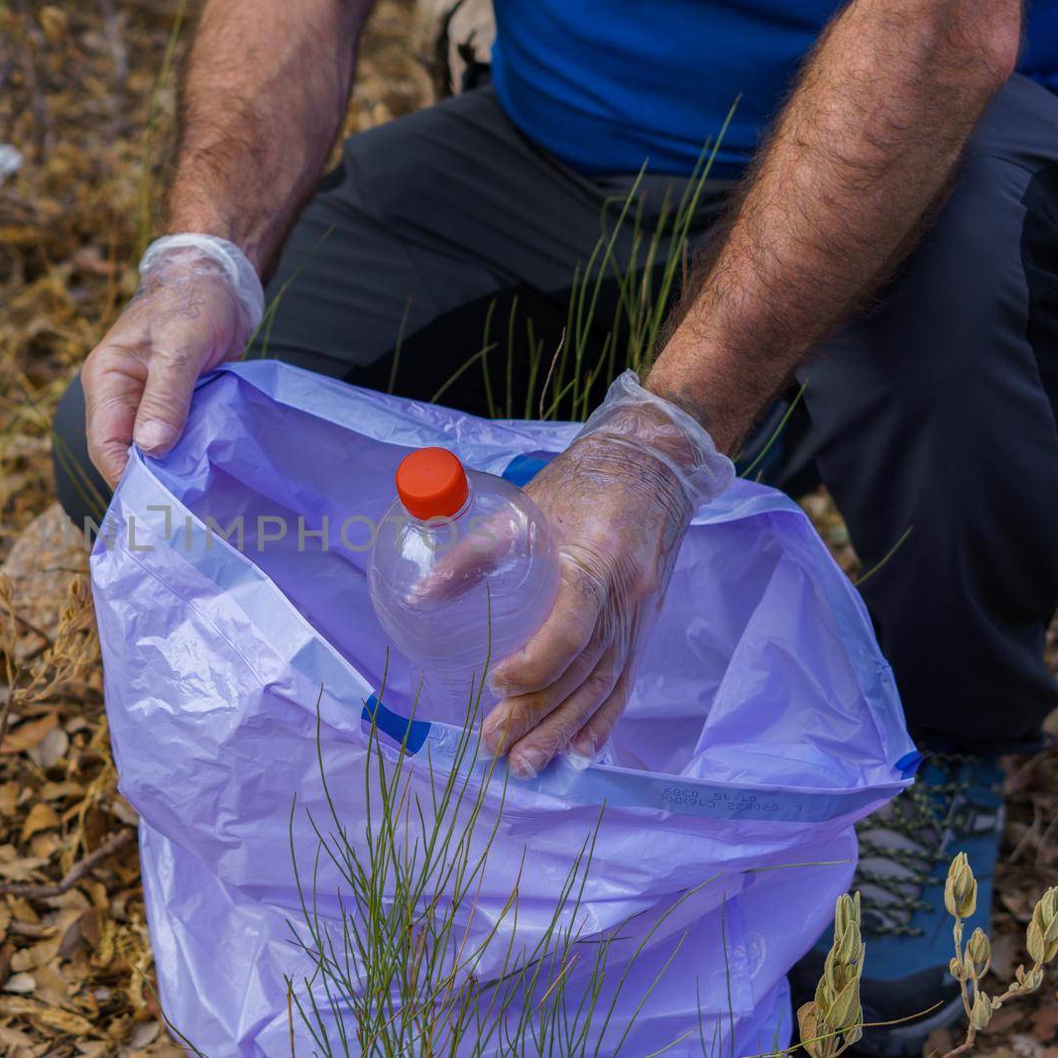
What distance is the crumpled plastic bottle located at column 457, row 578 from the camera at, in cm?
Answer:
93.1 centimetres
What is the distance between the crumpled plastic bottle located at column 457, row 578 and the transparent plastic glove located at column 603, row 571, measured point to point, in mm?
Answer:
67 millimetres
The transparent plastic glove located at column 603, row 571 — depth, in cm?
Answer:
91.5 centimetres
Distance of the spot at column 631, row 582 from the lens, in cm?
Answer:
93.0 centimetres
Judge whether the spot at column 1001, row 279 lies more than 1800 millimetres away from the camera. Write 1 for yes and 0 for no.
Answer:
0
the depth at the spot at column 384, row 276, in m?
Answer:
1.229 metres
